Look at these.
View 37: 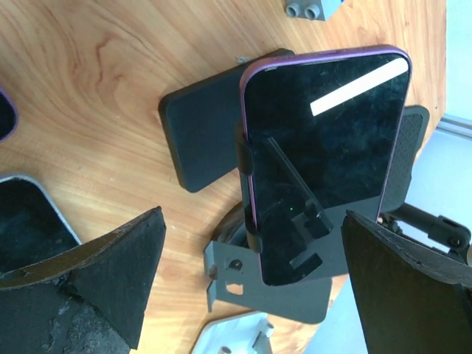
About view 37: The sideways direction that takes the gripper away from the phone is left.
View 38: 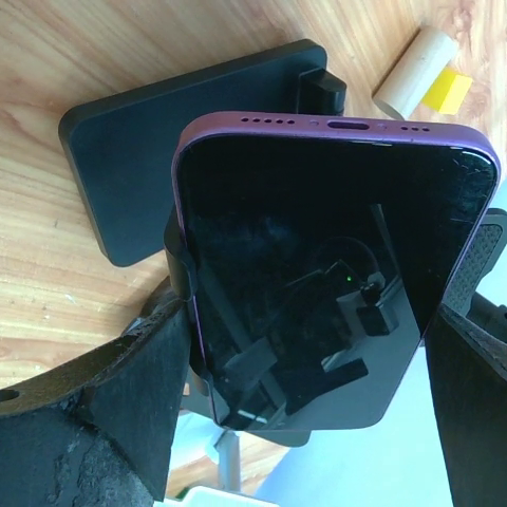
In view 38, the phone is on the right.
